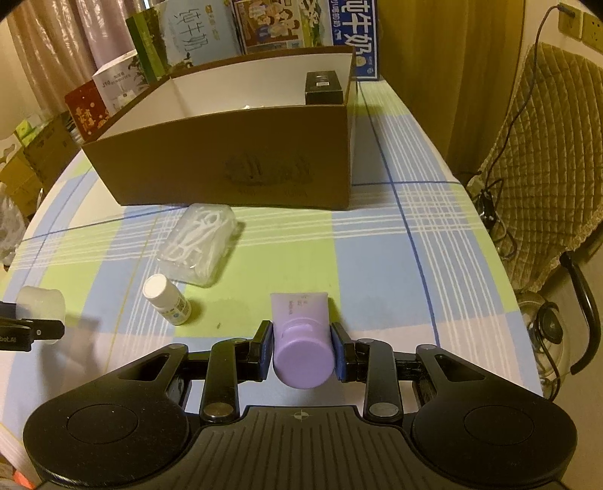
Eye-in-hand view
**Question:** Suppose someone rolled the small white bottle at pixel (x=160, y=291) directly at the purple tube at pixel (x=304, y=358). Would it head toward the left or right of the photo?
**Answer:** Right.

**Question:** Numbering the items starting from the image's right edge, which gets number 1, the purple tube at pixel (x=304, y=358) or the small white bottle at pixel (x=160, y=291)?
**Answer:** The purple tube.

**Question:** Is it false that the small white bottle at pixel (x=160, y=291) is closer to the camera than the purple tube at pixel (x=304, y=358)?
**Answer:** Yes.

